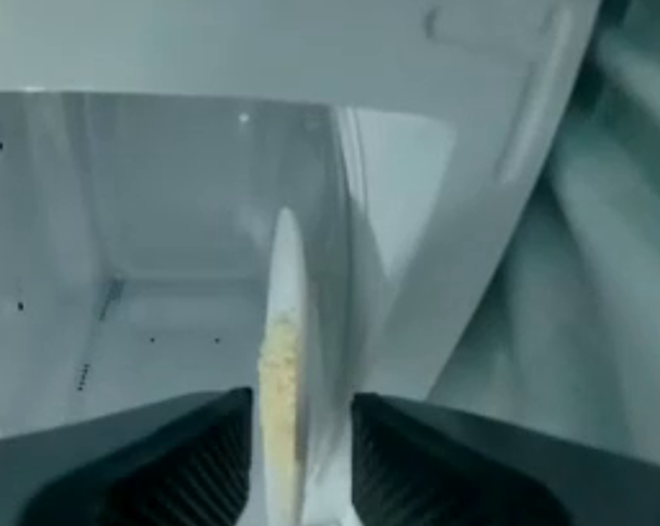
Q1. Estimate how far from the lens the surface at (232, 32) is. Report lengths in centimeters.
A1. 5.8 centimeters

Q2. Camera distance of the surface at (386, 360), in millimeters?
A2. 124 millimeters

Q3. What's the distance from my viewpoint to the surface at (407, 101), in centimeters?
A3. 7.2 centimeters

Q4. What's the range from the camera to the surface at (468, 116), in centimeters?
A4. 7.7 centimeters

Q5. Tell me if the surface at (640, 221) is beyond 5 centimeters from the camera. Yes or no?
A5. Yes

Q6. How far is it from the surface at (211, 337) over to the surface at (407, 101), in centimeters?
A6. 35.2 centimeters

